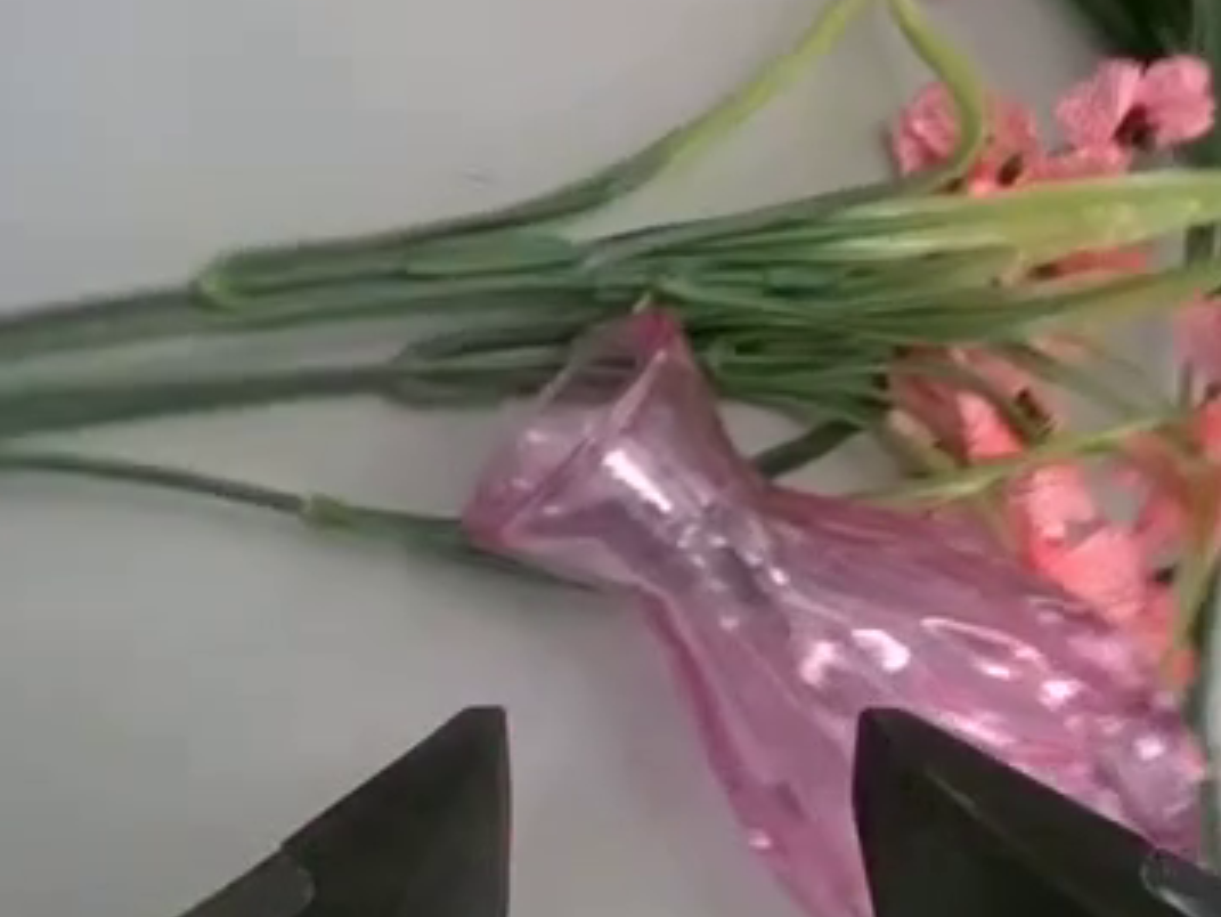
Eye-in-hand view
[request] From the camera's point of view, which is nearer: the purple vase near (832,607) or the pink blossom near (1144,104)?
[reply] purple vase
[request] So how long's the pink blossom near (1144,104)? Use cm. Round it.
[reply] 3
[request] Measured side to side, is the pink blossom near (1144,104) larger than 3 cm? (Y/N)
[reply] N.
